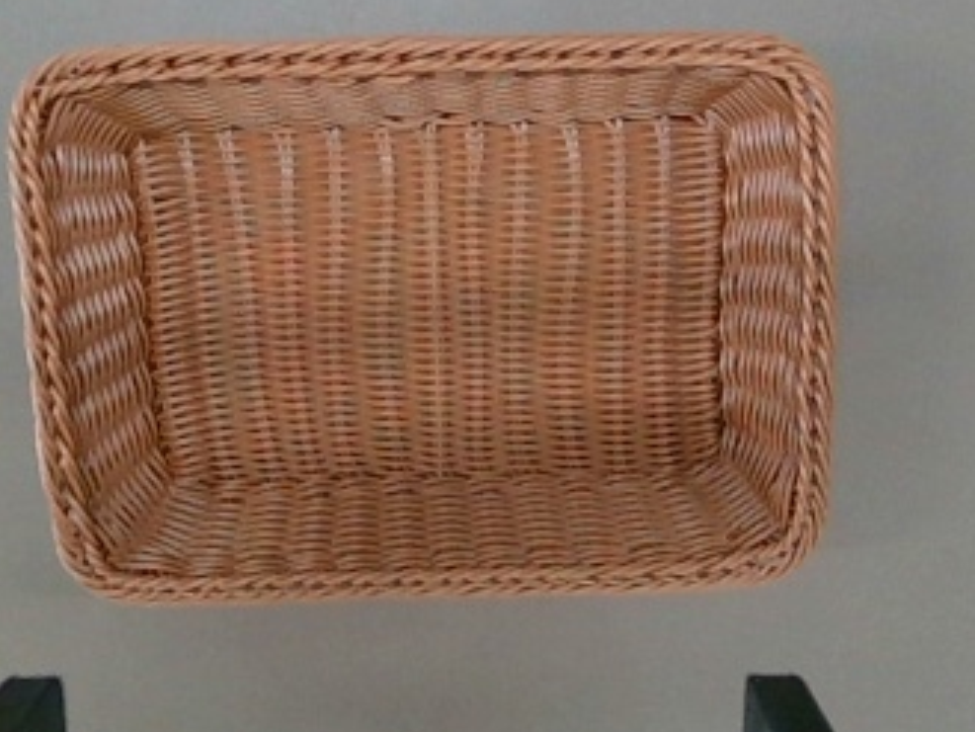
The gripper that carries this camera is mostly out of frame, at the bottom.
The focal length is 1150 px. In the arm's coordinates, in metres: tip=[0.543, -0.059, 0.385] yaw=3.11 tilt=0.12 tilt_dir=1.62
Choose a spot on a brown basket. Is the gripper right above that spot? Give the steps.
Brown basket: pixel (407, 315)
Where the gripper would land: (450, 231)
Gap right in the image ≈ -0.022 m
Gap up in the image ≈ -0.040 m
Image right, in the arm's axes = (cos(yaw), sin(yaw)) = (cos(3.11), sin(3.11)) = (-1.000, 0.032)
Image up, in the arm's axes = (-sin(yaw), cos(yaw)) = (-0.032, -1.000)
Move = gap right × image right + gap up × image up = -0.022 × (-1.000, 0.032) + (-0.040) × (-0.032, -1.000) = (0.023, 0.039) m
New position = tip + move = (0.543, -0.059) + (0.023, 0.039) = (0.566, -0.020) m
Distance to move = √(0.023² + 0.039²) = 0.045 m
Lined up (within 0.02 m)? 0.045 ≥ 0.02, so no
